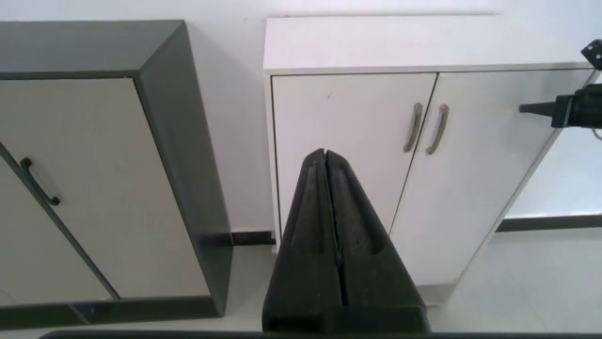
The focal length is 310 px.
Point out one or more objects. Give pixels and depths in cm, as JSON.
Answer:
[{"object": "white cabinet", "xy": [377, 42], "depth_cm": 50.3}]

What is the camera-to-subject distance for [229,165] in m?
0.833

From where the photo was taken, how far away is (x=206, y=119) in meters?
0.737

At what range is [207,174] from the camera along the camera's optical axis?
2.427ft

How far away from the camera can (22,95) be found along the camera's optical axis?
0.423m

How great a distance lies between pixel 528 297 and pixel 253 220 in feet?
2.837

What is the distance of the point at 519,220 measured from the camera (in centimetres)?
107.4

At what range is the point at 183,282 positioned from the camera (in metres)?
0.734

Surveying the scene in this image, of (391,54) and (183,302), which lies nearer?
(391,54)

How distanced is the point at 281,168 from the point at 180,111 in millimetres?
223

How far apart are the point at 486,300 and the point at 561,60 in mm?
731

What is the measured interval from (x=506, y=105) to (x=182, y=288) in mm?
778

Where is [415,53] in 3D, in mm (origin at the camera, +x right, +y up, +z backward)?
(173, 184, -468)

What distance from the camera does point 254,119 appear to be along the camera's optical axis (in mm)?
752

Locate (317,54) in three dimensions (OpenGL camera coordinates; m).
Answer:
(0.024, 0.180, -0.462)

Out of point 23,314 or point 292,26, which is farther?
point 23,314

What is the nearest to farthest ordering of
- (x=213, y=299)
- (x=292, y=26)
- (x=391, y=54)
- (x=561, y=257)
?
(x=391, y=54) < (x=292, y=26) < (x=213, y=299) < (x=561, y=257)

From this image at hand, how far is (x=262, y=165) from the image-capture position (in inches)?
33.04
